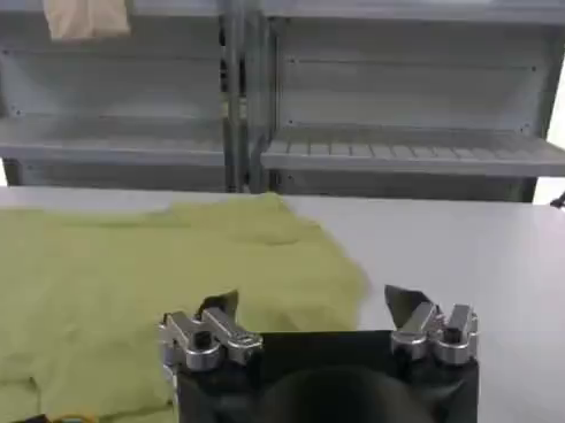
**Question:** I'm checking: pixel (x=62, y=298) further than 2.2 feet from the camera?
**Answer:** no

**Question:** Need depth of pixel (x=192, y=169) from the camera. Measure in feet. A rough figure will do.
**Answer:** about 5 feet

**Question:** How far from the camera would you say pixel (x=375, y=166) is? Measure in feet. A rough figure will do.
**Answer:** about 3 feet

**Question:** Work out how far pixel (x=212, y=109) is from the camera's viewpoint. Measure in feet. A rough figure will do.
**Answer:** about 4 feet

